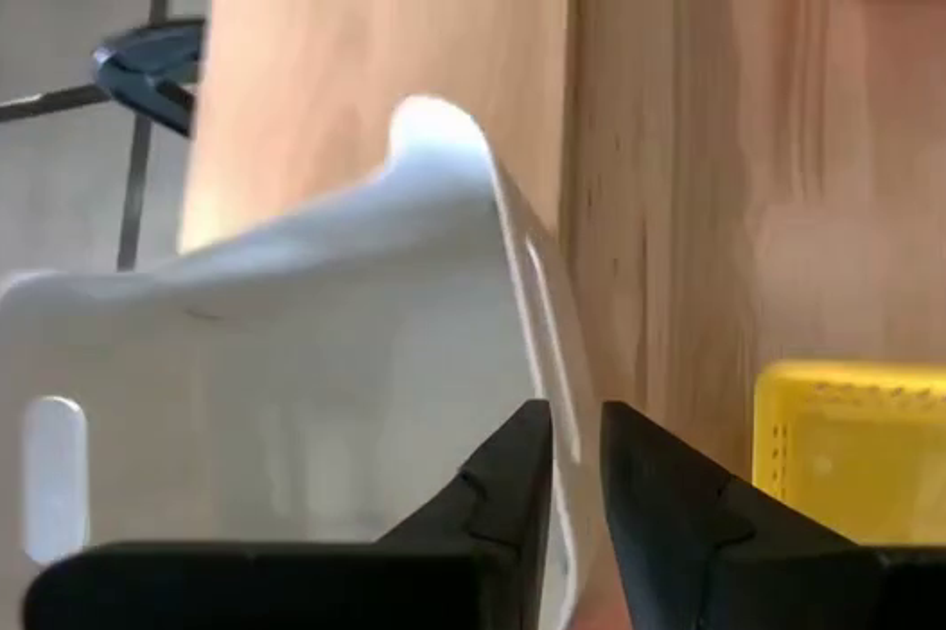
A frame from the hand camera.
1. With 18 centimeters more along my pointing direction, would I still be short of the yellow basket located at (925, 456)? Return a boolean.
false
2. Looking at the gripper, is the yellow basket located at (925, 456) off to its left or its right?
right
